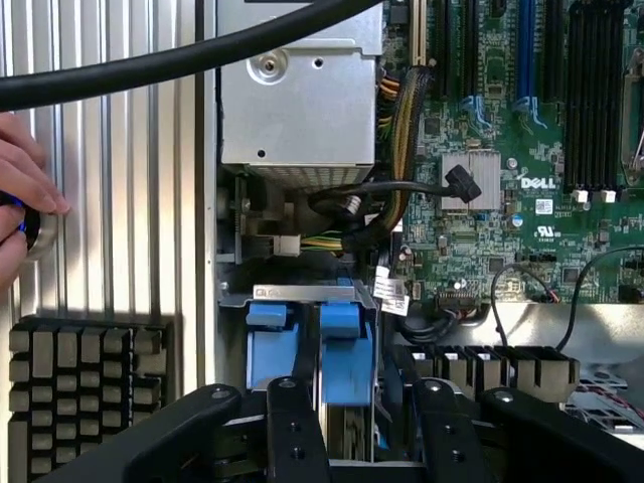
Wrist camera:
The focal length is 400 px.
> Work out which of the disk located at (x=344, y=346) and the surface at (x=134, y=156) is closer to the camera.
Should be the disk located at (x=344, y=346).
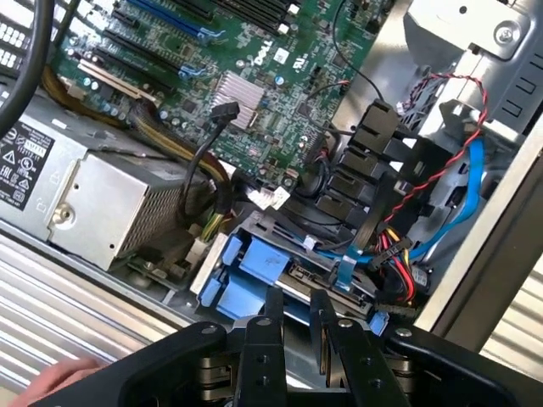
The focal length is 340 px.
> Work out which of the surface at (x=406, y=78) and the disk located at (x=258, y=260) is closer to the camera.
Should be the disk located at (x=258, y=260).
